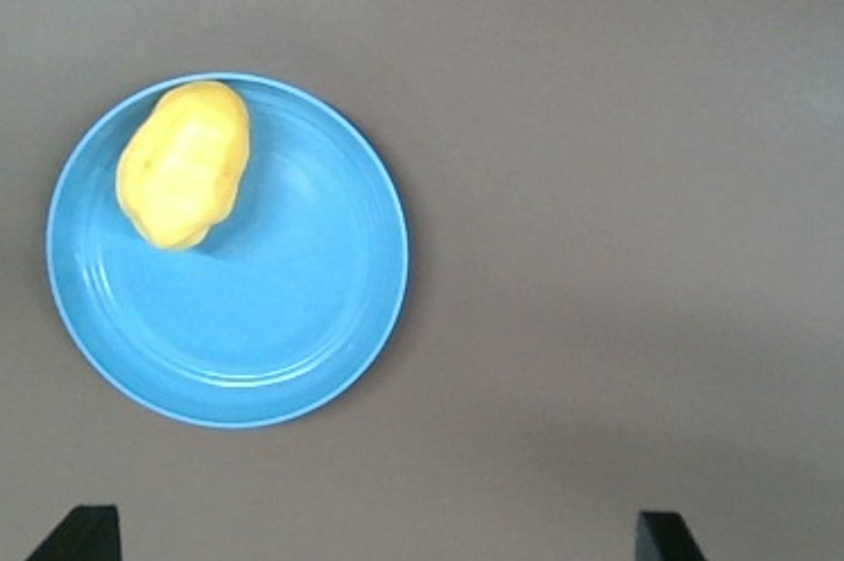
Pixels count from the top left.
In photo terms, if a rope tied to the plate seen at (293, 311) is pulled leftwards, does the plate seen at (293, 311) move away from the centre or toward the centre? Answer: Away from the centre
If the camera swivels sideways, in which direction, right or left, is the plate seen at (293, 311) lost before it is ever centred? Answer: Right
